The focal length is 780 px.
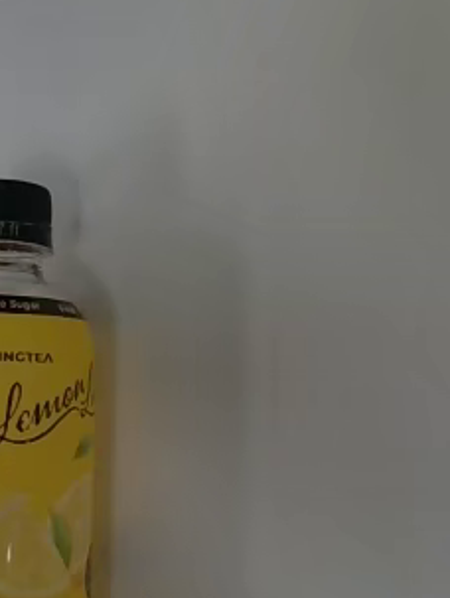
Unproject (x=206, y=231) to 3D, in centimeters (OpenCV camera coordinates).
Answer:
(-0.6, -2.3, 27.3)

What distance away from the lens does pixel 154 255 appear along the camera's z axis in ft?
0.915

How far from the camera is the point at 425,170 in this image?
24.7 cm

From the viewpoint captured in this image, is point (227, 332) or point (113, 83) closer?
point (227, 332)

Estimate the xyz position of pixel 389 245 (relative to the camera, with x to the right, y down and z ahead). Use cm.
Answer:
(5.3, -1.7, 24.9)

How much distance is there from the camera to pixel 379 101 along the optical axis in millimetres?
255

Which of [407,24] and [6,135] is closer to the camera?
[407,24]

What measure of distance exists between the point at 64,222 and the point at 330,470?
13.5 centimetres

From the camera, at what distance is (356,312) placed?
0.251 metres

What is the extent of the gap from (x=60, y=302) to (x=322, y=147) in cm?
10.1

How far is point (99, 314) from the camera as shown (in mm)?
285

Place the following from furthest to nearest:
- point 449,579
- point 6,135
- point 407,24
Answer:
1. point 6,135
2. point 407,24
3. point 449,579

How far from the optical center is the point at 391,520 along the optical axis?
241 millimetres

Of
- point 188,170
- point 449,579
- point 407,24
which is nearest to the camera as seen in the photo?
point 449,579

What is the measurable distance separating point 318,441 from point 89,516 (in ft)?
0.260

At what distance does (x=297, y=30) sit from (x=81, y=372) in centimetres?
13.7

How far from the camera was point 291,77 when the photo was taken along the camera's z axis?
267 millimetres

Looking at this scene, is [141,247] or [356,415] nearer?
[356,415]

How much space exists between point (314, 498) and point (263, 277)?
75 millimetres

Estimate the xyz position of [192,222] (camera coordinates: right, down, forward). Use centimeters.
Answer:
(-1.1, -2.7, 27.5)

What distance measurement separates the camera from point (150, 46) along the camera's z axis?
0.287m

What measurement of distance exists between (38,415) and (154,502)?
6.0cm

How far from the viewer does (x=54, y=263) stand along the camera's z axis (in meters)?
0.294
